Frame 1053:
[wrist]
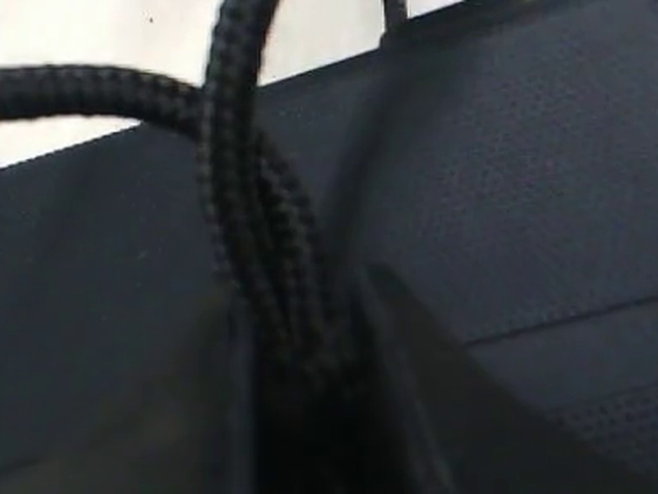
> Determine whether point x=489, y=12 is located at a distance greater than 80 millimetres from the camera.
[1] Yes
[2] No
1
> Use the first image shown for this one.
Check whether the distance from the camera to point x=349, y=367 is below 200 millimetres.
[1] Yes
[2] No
1
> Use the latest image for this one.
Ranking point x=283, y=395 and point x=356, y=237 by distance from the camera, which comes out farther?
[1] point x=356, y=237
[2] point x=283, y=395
1
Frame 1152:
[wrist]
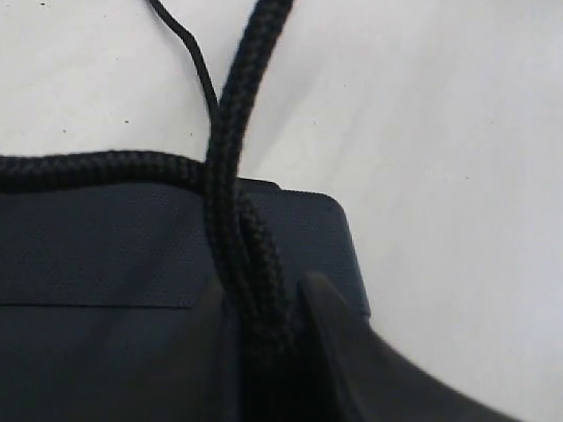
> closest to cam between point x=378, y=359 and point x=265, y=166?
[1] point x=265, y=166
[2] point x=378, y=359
2
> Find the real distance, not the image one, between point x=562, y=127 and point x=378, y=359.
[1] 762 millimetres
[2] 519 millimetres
2
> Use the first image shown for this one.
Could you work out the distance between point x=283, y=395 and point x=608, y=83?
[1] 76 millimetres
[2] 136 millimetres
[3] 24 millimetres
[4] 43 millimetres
1
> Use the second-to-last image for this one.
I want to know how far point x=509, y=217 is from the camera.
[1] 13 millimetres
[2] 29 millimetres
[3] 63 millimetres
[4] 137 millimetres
4
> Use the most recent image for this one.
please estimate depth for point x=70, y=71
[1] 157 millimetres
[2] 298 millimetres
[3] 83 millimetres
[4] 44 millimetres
2
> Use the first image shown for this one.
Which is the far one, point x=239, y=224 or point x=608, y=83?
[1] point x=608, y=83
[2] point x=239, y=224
1
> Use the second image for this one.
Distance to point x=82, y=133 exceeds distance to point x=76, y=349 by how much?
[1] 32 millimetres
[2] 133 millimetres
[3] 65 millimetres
2
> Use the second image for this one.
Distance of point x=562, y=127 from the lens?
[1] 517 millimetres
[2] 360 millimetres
1
